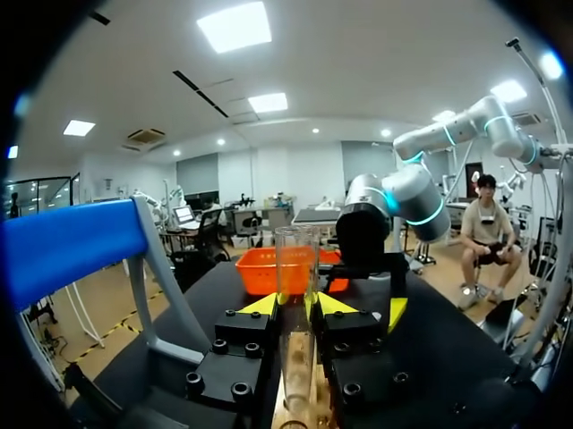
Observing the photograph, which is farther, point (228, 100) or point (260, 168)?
point (260, 168)

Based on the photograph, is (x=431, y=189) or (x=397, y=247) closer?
(x=431, y=189)

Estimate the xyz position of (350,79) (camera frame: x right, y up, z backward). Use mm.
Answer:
(772, 2059, -2036)

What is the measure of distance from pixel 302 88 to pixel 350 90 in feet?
2.55

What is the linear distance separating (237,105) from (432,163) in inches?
224.84

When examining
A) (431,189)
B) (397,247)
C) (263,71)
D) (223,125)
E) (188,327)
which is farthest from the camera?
(223,125)

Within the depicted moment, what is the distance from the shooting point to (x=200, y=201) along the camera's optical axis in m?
5.38

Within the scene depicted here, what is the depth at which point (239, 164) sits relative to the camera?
518.1 cm

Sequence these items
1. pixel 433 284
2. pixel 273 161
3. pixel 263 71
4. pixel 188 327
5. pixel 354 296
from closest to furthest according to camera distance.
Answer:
pixel 188 327 < pixel 354 296 < pixel 433 284 < pixel 263 71 < pixel 273 161

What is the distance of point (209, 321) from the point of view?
343 millimetres

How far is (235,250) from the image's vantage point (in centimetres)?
361.9

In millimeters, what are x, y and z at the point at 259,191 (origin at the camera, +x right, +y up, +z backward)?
(-1050, 921, -5316)

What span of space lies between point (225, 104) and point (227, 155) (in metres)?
2.77

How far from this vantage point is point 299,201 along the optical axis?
526.1cm

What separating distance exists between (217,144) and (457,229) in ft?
21.21

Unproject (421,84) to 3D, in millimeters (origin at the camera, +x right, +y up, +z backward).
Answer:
(1862, 2081, -1774)

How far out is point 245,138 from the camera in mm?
4299

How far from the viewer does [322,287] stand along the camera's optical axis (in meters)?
0.26

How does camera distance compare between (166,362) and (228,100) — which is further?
(228,100)

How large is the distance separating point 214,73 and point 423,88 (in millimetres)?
2992

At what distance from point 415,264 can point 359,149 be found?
4.08m

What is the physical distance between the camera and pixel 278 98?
257.0 cm

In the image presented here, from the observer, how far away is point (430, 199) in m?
0.31
